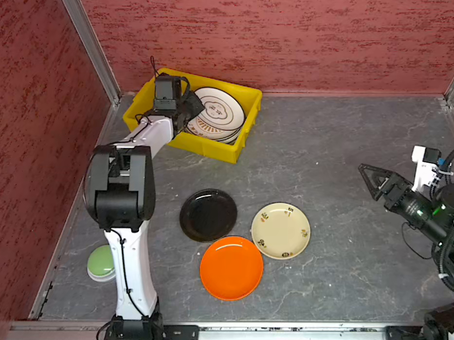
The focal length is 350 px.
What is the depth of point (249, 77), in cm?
123.4
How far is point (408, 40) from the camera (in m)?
1.118
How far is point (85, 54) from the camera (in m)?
1.106
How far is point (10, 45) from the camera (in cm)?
77.2
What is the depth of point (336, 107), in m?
1.221
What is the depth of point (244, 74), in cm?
121.8
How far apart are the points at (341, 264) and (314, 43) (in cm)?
65.5
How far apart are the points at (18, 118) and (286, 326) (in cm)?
76.2
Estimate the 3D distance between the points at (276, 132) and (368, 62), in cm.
38.8
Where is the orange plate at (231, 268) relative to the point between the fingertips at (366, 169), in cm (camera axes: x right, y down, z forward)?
-29.8, 25.0, 9.6
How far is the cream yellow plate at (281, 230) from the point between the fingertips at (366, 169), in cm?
29.9
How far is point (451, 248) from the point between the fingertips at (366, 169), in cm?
22.5
